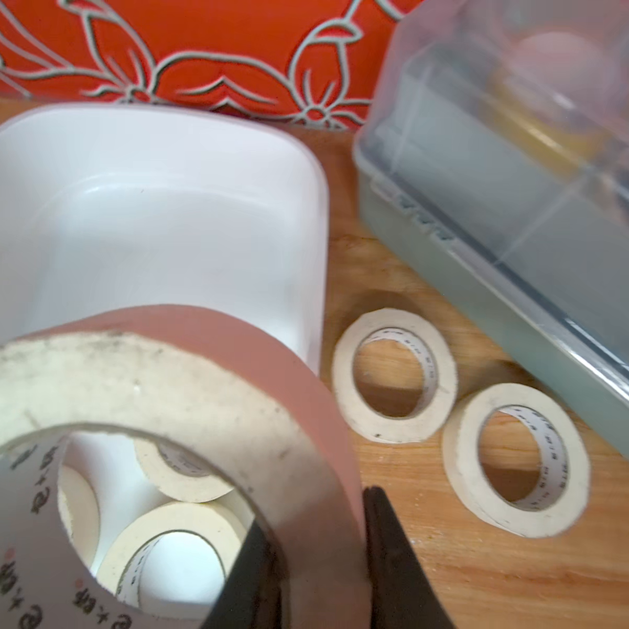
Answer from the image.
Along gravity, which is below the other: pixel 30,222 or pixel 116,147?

pixel 30,222

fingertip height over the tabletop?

25.4 centimetres

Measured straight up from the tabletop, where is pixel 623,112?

21.2 centimetres

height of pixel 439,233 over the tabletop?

11.2 centimetres

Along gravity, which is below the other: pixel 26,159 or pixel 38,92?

pixel 38,92

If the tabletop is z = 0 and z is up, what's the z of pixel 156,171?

2.2 centimetres

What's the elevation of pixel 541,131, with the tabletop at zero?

20.2 centimetres

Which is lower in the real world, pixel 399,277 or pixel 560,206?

pixel 399,277

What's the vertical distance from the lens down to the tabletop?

36.1 centimetres

